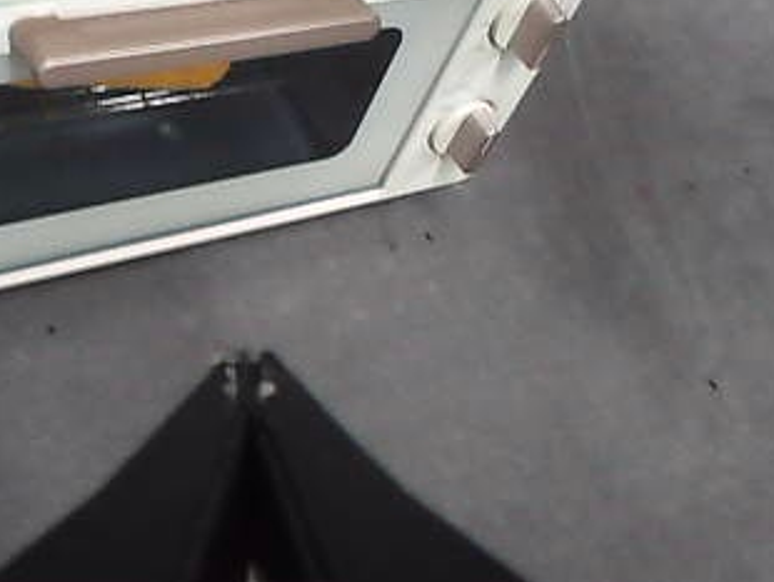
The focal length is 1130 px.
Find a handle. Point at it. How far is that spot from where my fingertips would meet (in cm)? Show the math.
Where the fingertips would meet: pixel (257, 433), depth ~ 12.3 cm
Handle: pixel (93, 48), depth ~ 37.0 cm
Forward = object depth - fingertip depth = 37.0 - 12.3 = 24.7 cm
Right of the fingertips ~ -5.2 cm
Down from the fingertips ~ -6.7 cm
Straight-line distance = sqrt(forward**2 + right**2 + down**2) = sqrt(24.7**2 + (-5.2)**2 + (-6.7)**2) = 26.1 cm
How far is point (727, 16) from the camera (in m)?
0.842
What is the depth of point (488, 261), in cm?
62.1
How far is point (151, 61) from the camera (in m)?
0.379
